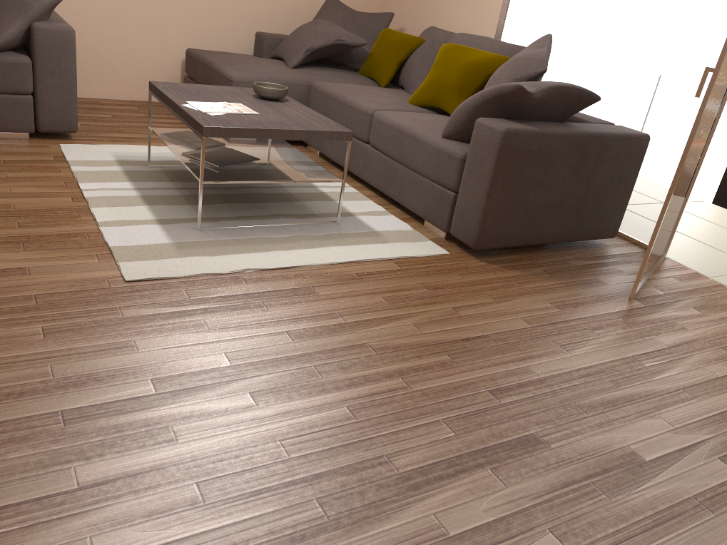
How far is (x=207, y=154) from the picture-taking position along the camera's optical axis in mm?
3642

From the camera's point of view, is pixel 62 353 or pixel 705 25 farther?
pixel 705 25

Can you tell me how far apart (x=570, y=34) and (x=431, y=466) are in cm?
385

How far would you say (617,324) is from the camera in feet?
10.3

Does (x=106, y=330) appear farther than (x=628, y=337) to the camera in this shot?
No

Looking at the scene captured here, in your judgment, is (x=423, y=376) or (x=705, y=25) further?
(x=705, y=25)

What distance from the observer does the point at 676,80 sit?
403 centimetres

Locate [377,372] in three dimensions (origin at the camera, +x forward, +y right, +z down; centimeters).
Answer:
(239, 5, 38)

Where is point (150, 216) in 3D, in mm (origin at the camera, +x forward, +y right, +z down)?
(3402, -1143, -301)

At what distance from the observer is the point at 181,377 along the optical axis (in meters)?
2.17

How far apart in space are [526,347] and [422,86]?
257cm

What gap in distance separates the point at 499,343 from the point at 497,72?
2.10 m

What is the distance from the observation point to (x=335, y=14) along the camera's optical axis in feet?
19.1

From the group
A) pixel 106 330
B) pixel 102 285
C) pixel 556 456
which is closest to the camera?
pixel 556 456

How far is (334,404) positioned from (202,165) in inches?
62.9

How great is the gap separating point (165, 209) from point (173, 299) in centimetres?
105

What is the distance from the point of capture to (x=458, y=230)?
12.1 ft

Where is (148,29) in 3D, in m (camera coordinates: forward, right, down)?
(5.70, -1.94, -2.19)

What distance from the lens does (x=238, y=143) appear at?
4058 mm

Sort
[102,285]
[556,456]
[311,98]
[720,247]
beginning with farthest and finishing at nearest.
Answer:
[311,98] > [720,247] > [102,285] > [556,456]

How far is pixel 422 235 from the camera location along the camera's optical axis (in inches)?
151

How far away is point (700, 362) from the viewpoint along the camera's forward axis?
2896 millimetres

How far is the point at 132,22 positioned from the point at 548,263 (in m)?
4.25
